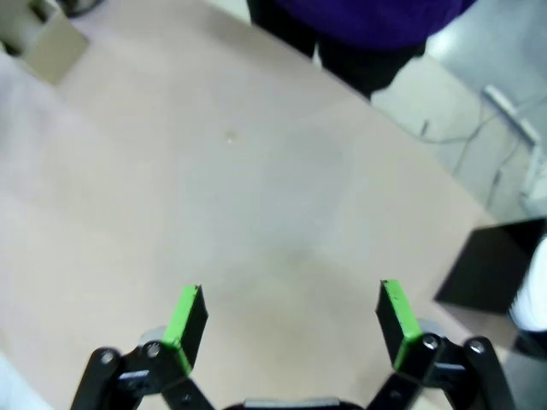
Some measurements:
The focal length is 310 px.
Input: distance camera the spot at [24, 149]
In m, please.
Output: That's 0.335 m.
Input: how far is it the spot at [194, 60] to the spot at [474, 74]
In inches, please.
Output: Straight line: 69.5 in.
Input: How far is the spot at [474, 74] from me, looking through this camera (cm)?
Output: Close to 142.1 cm.
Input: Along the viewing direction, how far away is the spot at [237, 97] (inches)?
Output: Depth: 14.1 in.
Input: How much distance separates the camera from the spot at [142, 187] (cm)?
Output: 34.1 cm from the camera.
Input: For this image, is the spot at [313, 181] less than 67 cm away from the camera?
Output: Yes
